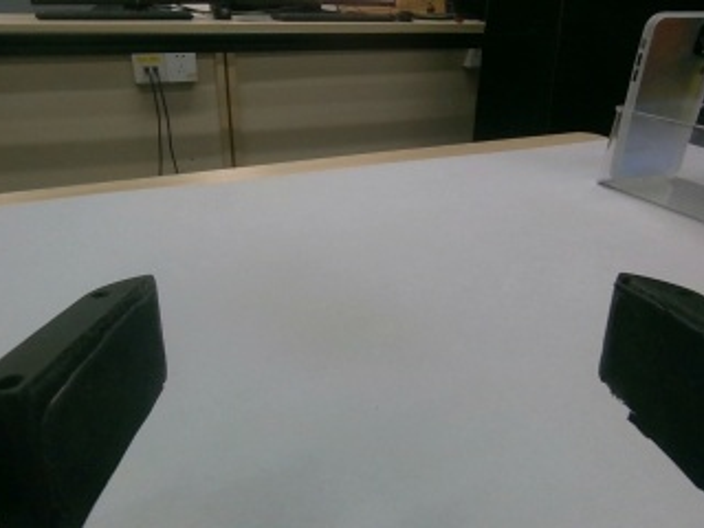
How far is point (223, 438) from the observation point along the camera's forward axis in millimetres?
193

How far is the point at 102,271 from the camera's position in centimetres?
29.5

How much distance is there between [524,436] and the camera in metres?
0.201

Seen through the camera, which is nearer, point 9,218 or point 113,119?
point 9,218

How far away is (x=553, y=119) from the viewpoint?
130.4 cm

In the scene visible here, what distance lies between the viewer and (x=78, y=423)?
0.064 metres

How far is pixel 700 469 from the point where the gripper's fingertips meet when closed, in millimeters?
66

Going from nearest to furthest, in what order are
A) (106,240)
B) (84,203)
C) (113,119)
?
(106,240)
(84,203)
(113,119)

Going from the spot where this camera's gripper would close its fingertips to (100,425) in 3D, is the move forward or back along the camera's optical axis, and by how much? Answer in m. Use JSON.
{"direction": "back", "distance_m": 0.045}

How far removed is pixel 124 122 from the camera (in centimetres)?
133.5

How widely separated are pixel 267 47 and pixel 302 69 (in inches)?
5.62

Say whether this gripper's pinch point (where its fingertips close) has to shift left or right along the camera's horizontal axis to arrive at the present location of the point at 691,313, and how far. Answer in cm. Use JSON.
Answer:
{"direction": "right", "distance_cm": 4.7}

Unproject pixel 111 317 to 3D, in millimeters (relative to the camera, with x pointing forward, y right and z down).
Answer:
(75, -39, 9)

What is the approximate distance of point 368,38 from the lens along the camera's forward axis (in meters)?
1.583

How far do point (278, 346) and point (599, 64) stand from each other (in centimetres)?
124.7

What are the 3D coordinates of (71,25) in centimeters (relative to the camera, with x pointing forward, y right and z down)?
(117.5, -71.1, -60.4)

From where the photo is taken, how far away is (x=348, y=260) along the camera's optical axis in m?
0.322

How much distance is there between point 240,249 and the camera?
32.6 cm

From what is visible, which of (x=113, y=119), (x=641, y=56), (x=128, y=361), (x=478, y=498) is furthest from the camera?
(x=113, y=119)

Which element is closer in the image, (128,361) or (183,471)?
(128,361)

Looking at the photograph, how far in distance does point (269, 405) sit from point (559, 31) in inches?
51.38

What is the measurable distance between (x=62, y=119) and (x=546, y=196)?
1307 millimetres

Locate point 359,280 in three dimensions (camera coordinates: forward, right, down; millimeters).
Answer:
(301, 4, 10)

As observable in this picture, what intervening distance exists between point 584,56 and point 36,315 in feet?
4.328

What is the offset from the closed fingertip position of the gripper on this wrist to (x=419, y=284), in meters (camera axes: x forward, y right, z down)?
(0.186, 0.036, 0.006)

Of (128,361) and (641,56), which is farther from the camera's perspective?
(641,56)

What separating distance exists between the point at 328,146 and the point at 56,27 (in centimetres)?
87.3
